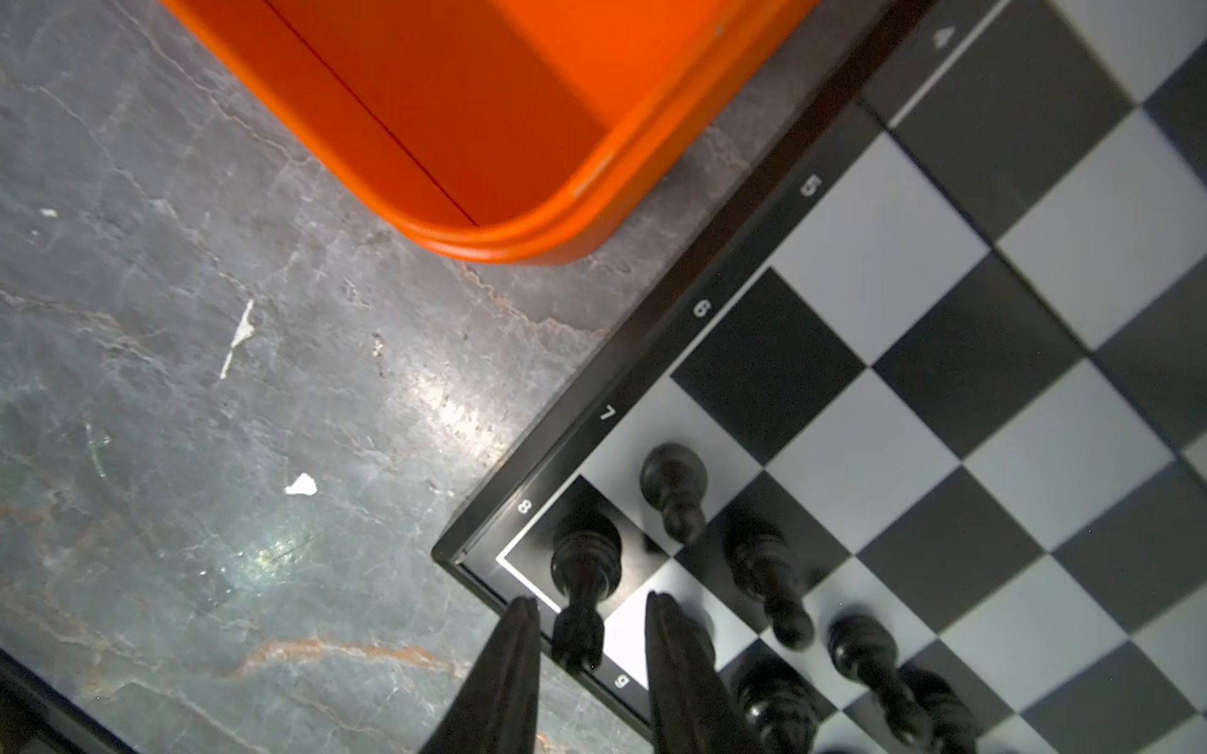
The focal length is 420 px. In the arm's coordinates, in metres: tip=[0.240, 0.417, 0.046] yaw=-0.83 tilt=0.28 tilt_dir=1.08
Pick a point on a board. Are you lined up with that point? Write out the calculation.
Board: pixel (915, 347)
Going straight down, the gripper lands at: (585, 615)
Error right in the image ≈ 0.071 m
Error up in the image ≈ 0.054 m
Image right, in the arm's axes = (cos(yaw), sin(yaw)) = (cos(-0.83), sin(-0.83)) = (0.675, -0.738)
Image up, in the arm's axes = (-sin(yaw), cos(yaw)) = (0.738, 0.675)
Move = error right × image right + error up × image up = 0.071 × (0.675, -0.738) + 0.054 × (0.738, 0.675) = (0.088, -0.016) m
Target = tip + move = (0.240, 0.417) + (0.088, -0.016) = (0.328, 0.401) m
Length of the move = √(0.088² + (-0.016)²) = 0.089 m
Lined up (within 0.02 m)? 0.089 ≥ 0.02, so no
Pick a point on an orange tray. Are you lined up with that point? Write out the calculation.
Orange tray: pixel (500, 119)
Going straight down, the gripper lands at: (585, 615)
Error right in the image ≈ -0.022 m
Error up in the image ≈ 0.103 m
Image right, in the arm's axes = (cos(yaw), sin(yaw)) = (cos(-0.83), sin(-0.83)) = (0.675, -0.738)
Image up, in the arm's axes = (-sin(yaw), cos(yaw)) = (0.738, 0.675)
Move = error right × image right + error up × image up = -0.022 × (0.675, -0.738) + 0.103 × (0.738, 0.675) = (0.061, 0.086) m
Target = tip + move = (0.240, 0.417) + (0.061, 0.086) = (0.301, 0.503) m
Length of the move = √(0.061² + 0.086²) = 0.105 m
Lined up (within 0.02 m)? 0.105 ≥ 0.02, so no
